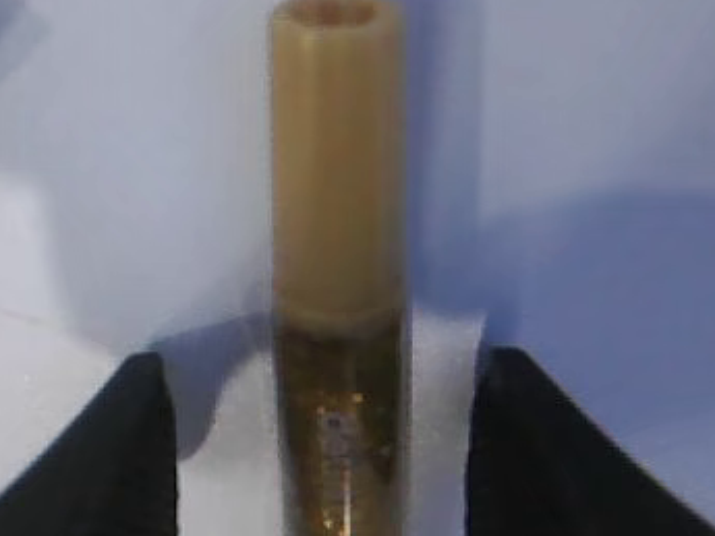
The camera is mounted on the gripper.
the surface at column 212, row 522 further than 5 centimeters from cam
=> yep
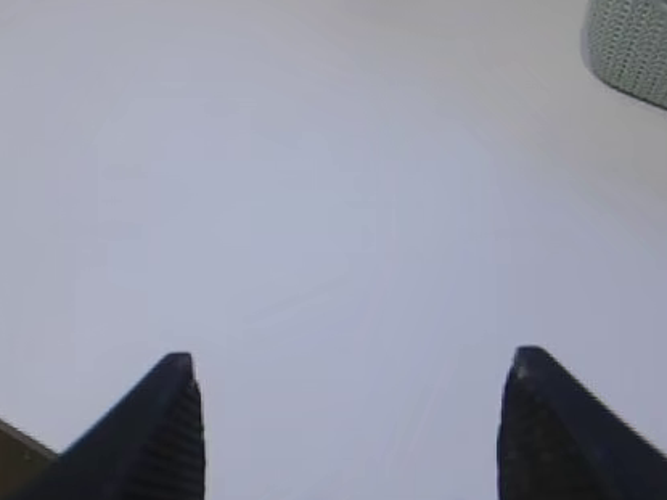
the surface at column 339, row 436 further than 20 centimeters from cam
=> yep
